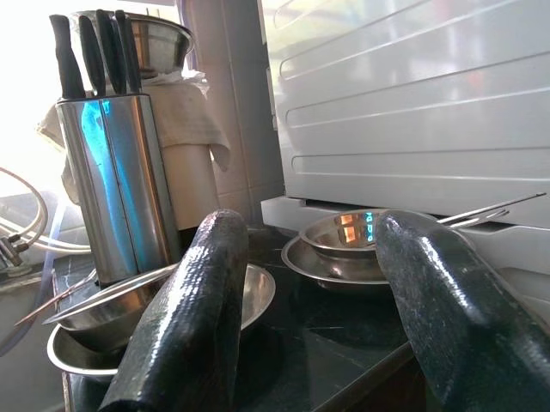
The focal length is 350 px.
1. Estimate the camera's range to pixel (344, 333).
280 mm
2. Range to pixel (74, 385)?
260 mm
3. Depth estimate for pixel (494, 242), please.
376 mm
